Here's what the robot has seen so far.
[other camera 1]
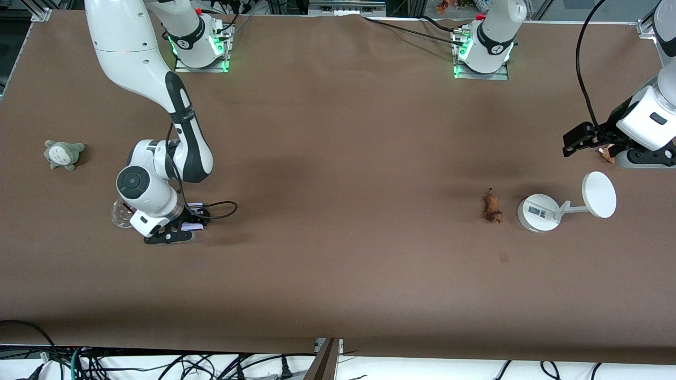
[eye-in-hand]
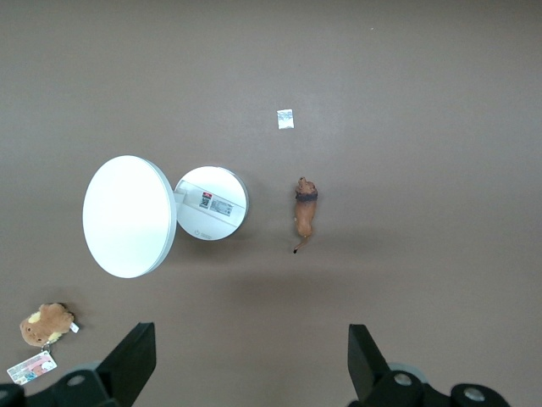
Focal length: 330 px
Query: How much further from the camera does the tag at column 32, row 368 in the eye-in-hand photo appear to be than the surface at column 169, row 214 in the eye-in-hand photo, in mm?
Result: 294 mm
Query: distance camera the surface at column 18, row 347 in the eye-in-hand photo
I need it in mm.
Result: 590 mm
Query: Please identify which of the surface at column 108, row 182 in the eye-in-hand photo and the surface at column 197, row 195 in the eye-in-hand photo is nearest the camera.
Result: The surface at column 108, row 182 in the eye-in-hand photo
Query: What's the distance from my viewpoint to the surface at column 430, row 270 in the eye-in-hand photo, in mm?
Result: 546 mm
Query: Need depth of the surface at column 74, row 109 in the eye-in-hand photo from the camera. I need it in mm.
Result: 537 mm
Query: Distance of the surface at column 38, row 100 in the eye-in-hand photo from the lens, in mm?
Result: 537 mm
